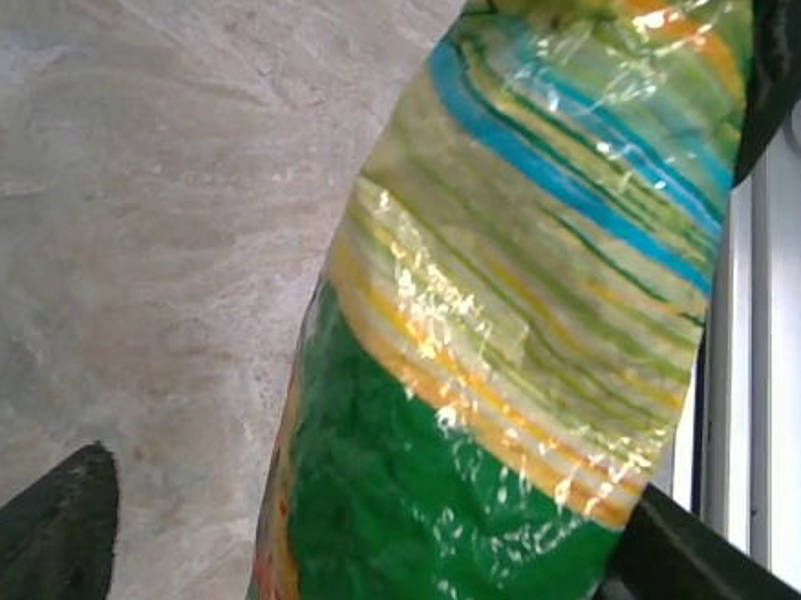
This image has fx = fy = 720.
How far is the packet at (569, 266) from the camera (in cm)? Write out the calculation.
Real span ≈ 3.7 cm
Endpoints: (347, 208), (706, 303)
Span in pixels = √((706 - 347)² + (303 - 208)²) = 371 px
Depth = focal length · real span / span in pixels = 720 · 3.7 / 371 = 7.2 cm
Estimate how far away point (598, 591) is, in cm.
8.2
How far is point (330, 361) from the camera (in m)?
0.075
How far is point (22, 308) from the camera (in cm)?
32.5
